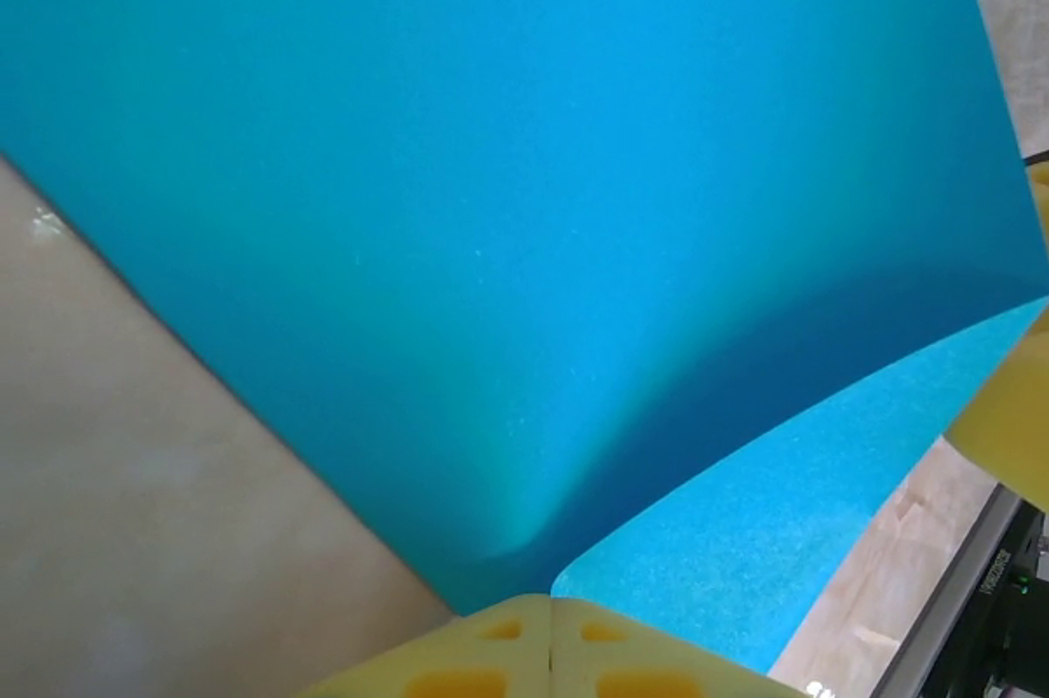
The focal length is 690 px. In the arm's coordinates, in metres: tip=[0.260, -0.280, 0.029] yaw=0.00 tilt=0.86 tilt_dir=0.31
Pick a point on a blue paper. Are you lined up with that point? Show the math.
Blue paper: pixel (520, 232)
Spot straight below the gripper: (499, 604)
Error right in the picture ≈ 0.000 m
Error up in the picture ≈ 0.053 m
Picture right, in the arm's axes = (cos(yaw), sin(yaw)) = (cos(0.00), sin(0.00)) = (1.000, 0.000)
Picture up, in the arm's axes = (-sin(yaw), cos(yaw)) = (0.000, 1.000)
Move = error right × picture right + error up × picture up = 0.000 × (1.000, 0.000) + 0.053 × (0.000, 1.000) = (0.000, 0.053) m
Goal = tip + move = (0.260, -0.280) + (0.000, 0.053) = (0.260, -0.227) m
Distance to move = √(0.000² + 0.053²) = 0.053 m
Lined up (within 0.02 m)? 0.053 ≥ 0.02, so no
